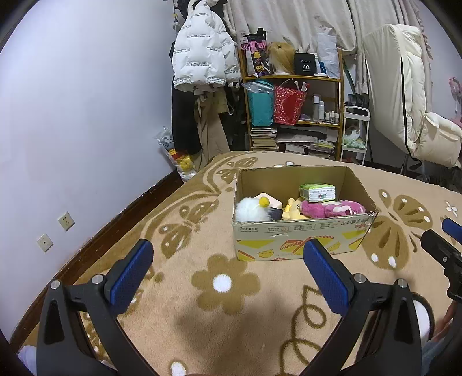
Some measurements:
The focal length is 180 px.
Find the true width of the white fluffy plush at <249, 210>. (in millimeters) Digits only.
47

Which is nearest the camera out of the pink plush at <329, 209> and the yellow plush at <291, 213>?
pink plush

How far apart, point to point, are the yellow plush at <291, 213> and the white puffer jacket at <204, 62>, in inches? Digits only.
35.6

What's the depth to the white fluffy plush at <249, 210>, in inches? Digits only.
10.1

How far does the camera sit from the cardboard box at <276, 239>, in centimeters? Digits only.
25.7

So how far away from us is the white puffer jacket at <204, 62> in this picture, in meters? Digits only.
0.786

